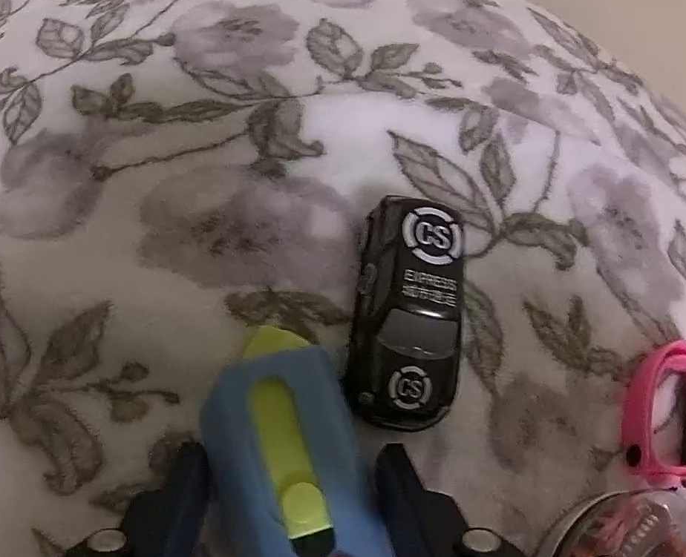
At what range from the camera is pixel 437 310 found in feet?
0.40

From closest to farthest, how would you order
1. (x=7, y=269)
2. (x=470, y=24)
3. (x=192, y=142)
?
1. (x=7, y=269)
2. (x=192, y=142)
3. (x=470, y=24)

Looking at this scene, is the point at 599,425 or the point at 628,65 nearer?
the point at 599,425

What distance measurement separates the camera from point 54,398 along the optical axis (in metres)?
0.11

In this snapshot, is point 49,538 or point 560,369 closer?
point 49,538

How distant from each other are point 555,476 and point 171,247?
0.15 meters

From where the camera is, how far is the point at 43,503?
0.328 feet

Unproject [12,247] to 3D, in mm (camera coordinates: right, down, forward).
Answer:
(-113, -15, 128)

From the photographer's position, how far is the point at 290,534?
97mm

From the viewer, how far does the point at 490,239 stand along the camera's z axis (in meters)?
0.17

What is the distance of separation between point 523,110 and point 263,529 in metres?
0.22

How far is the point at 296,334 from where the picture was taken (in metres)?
0.14

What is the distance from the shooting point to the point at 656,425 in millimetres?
148

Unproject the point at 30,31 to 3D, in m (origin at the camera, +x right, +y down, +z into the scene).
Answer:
(-0.173, -0.154, 0.191)

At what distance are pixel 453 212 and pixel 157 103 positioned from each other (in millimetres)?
128

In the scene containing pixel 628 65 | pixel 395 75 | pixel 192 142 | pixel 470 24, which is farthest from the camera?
pixel 628 65

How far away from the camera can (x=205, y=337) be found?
13.1 cm

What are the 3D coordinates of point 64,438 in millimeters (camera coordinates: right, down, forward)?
(-82, 46, 110)

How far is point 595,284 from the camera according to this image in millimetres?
170

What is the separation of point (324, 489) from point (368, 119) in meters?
0.14

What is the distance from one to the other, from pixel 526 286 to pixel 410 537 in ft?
0.35

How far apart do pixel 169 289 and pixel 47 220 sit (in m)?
0.06

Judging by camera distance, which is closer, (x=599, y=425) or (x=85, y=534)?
(x=85, y=534)
